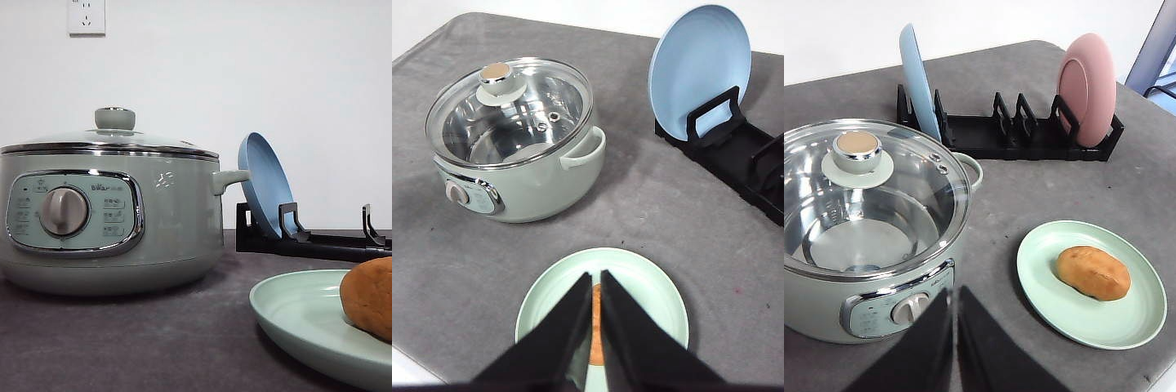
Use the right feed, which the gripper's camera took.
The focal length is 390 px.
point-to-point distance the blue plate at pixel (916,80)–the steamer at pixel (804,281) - 34.1cm
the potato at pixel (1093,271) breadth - 6.4cm
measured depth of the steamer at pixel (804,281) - 34.1cm
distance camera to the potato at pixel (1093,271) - 50.0cm
